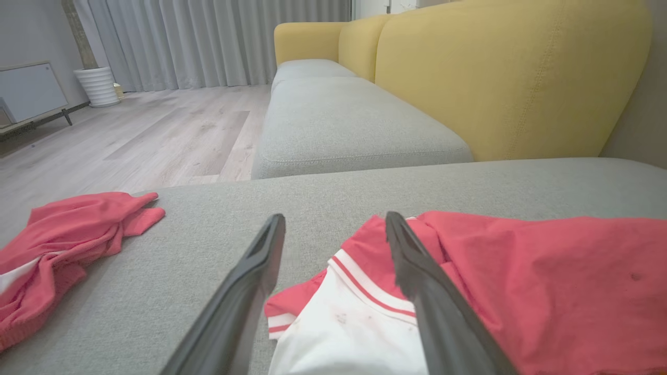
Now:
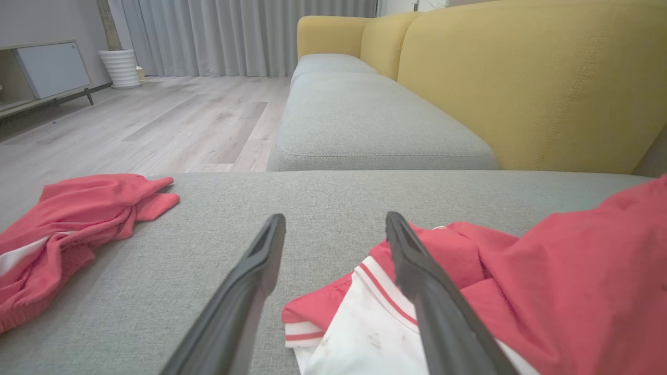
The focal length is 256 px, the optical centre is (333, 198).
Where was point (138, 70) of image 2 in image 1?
[116, 87]
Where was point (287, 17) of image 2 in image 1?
[264, 26]
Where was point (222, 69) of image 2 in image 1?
[202, 80]
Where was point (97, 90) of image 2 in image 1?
[74, 110]
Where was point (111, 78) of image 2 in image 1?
[88, 97]
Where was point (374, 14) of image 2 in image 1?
[349, 18]
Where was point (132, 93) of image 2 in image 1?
[111, 111]
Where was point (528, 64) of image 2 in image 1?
[493, 60]
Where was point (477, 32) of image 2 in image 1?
[444, 32]
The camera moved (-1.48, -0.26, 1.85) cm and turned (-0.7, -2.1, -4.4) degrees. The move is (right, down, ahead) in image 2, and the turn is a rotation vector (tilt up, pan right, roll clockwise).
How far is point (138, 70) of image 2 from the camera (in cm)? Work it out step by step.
In image 1: (116, 87)
Lens distortion: too large to triangulate
Estimated depth ≈ 278.6 cm
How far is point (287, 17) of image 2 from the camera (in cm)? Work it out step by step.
In image 1: (264, 26)
Lens distortion: small
Corrected for the turn = (264, 26) rotated by (0.7, 2.1, 4.4) degrees = (287, 18)
Shift in y = 18 - 17 = 1 px, too small to triangulate
Estimated depth ≈ 311.1 cm
